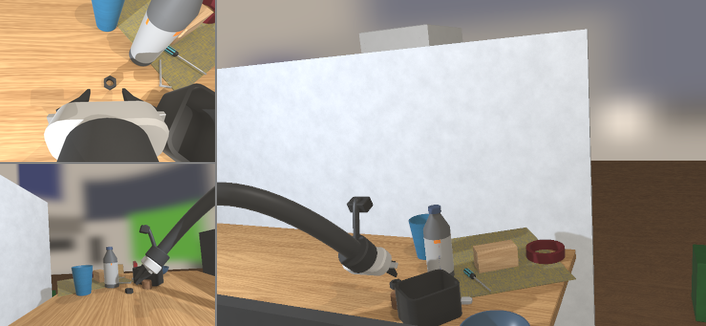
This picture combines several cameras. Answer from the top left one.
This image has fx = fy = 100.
From the camera's point of view, is the screwdriver at (175, 54) more than 50 cm away?
A: Yes
B: No
B
How far back from the lens is the bin at (190, 123)?
A: 13.4 cm
B: 29.3 cm
C: 19.8 cm
D: 43.4 cm
C
If I'm looking through this camera, how far away is point (102, 69)?
A: 12.5 cm
B: 23.0 cm
B
Depth reading at the hex key at (160, 77)?
A: 22.4 cm
B: 33.8 cm
A
How much distance separates the camera from the nut at (110, 79)?
A: 8.5 cm
B: 21.4 cm
C: 33.9 cm
D: 13.5 cm
B
I need the actual distance from the nut at (110, 79) to the cup at (107, 13), not the on-screen one.
A: 22.7 cm
B: 13.9 cm
B
